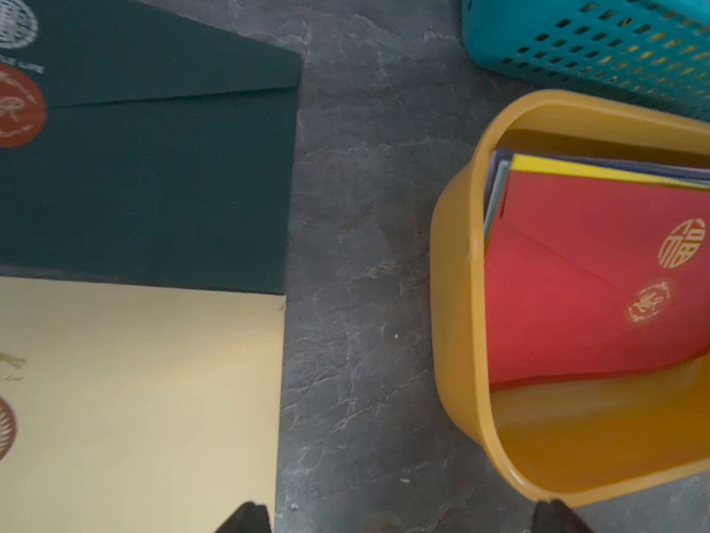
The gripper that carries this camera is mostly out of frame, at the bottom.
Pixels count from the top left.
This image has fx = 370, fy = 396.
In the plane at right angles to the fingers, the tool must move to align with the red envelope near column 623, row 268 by 4.5 in to the right and 0.7 in up.
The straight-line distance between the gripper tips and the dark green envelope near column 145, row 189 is 6.2 in.
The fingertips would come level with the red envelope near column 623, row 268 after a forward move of 4.5 in.
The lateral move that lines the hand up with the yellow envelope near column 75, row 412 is 5.1 in to the left.
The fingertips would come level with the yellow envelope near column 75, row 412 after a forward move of 2.0 in.
